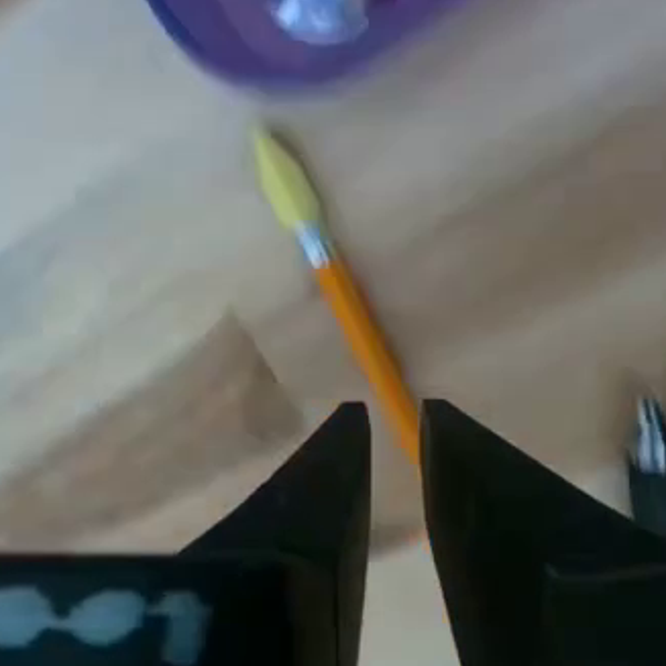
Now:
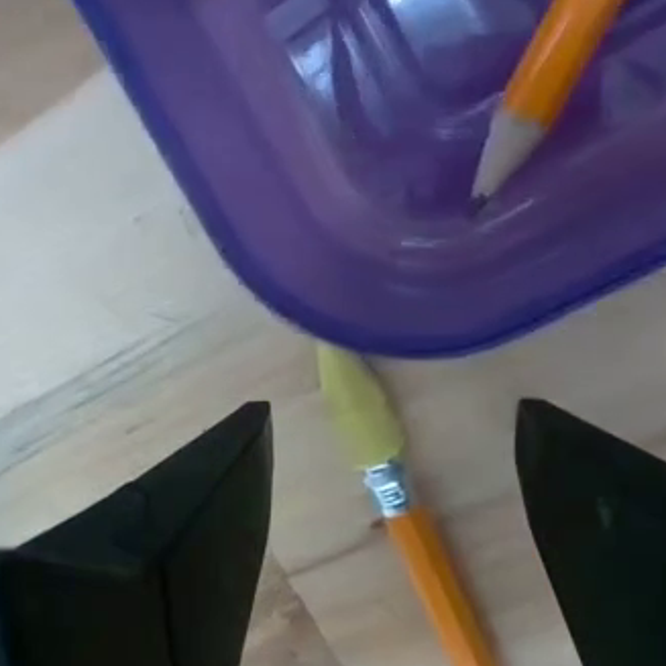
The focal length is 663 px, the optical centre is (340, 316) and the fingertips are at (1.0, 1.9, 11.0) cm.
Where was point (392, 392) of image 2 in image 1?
[310, 172]
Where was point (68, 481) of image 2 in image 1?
[87, 276]
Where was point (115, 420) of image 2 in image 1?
[119, 220]
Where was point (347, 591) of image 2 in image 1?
[296, 341]
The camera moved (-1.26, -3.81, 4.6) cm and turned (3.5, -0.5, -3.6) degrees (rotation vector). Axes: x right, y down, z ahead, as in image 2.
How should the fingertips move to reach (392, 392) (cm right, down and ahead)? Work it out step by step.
Match in image 1: (310, 172)
Lens distortion: small
With the camera's turn undone = (310, 172) rotated by (-3.5, 0.5, 3.6) degrees = (324, 213)
Shift in y = 213 − 392 = -179 px
Pixels from centre = 213 − 316 = -103 px
Depth = (focal length × move down − pixels from centre × move ahead) / shift = (663 × (-3.81) − (-103) × 4.6) / (-179) = (-2526.03 − (-473.8)) / (-179) = -2052.23 / (-179) = 11.5 cm
Right of the camera = (x − centre x) × depth / focal length = (392 − 340) × 11.5 / 663 = 0.9 cm
Down from the camera = (y − centre y) × depth / focal length = (392 − 316) × 11.5 / 663 = 1.3 cm
From the fingertips = (right, down, depth) − fingertips = (0.9, 1.3, 11.5) − (1.0, 1.9, 11.0) = (-0.1, -0.6, 0.5) cm
Between the fingers? maybe
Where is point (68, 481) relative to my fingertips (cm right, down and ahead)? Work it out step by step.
Match in image 1: (87, 276)
Lens distortion: small
With the camera's turn undone = (87, 276) rotated by (-3.5, 0.5, 3.6) degrees = (96, 301)
Shift in y = 301 − 481 = -180 px
Pixels from centre = 301 − 316 = -15 px
Depth = (focal length × move down − pixels from centre × move ahead) / shift = (663 × (-3.81) − (-15) × 4.6) / (-180) = (-2526.03 − (-69)) / (-180) = -2457.03 / (-180) = 13.7 cm
Right of the camera = (x − centre x) × depth / focal length = (68 − 340) × 13.7 / 663 = -5.6 cm
Down from the camera = (y − centre y) × depth / focal length = (481 − 316) × 13.7 / 663 = 3.4 cm
From the fingertips = (right, down, depth) − fingertips = (-5.6, 3.4, 13.7) − (1.0, 1.9, 11.0) = (-6.6, 1.5, 2.7) cm
Between the fingers? no
